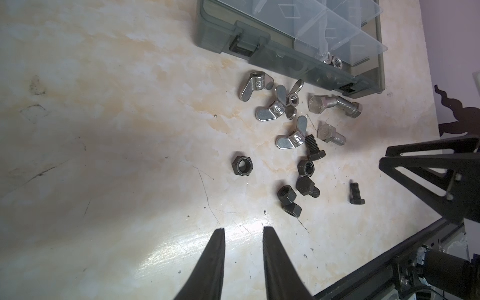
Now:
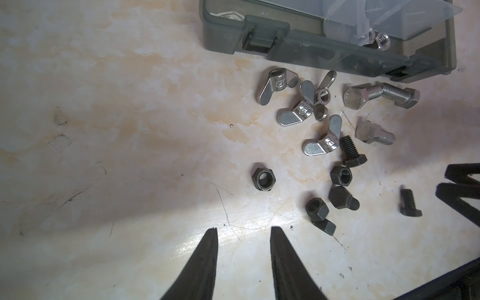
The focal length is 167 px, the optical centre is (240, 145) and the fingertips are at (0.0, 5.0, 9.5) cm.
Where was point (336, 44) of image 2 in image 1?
[304, 57]
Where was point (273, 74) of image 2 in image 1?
[254, 75]
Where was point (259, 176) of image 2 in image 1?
[239, 163]
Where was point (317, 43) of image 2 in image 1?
[290, 54]
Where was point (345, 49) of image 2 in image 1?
[311, 62]
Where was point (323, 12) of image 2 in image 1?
[294, 33]
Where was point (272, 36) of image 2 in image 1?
[255, 42]
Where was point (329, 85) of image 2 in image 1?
[298, 91]
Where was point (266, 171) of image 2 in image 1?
[245, 158]
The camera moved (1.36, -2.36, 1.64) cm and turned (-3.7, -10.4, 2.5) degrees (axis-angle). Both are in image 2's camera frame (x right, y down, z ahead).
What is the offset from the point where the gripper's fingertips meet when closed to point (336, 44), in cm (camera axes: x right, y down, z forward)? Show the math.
Match in image 1: (304, 57)
Lens distortion: small
With the camera's turn undone = (304, 57) rotated by (3.7, 10.4, -2.5) degrees = (340, 30)
Disparity in y = 30 − 44 = -14 px
Pixels from centre = 30 − 145 = -115 px
Depth = (focal length × move down − pixels from centre × move ahead) ÷ disparity = (167 × (-2.36) − (-115) × 1.64) ÷ (-14) = (-394.12 − (-188.6)) ÷ (-14) = -205.52 ÷ (-14) = 14.7 cm
Right of the camera ≈ 8.5 cm
Down from the camera ≈ -8.3 cm
Offset = (right, down, depth) − fingertips = (8.5, -8.3, 14.7) − (0.0, 5.0, 9.5) = (8.5, -13.3, 5.2) cm
Would the fingertips close on that exact spot? no
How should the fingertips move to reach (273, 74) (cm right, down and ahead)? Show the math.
Match in image 1: (254, 75)
Lens distortion: small, but non-square pixels can throw off triangulation
Depth ≈ 17.2 cm
Right of the camera ≈ 3.4 cm
Down from the camera ≈ -6.8 cm
Offset = (right, down, depth) − fingertips = (3.4, -6.8, 17.2) − (0.0, 5.0, 9.5) = (3.4, -11.8, 7.7) cm
Would the fingertips close on that exact spot? no
